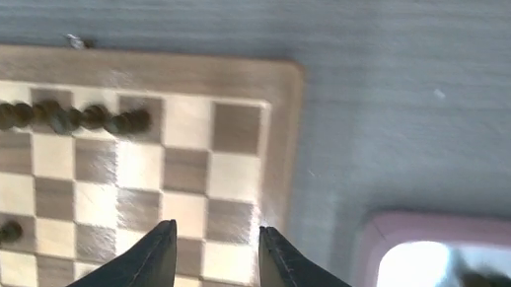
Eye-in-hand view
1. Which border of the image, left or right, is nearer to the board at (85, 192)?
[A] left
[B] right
A
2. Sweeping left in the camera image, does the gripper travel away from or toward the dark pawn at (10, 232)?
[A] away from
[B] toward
B
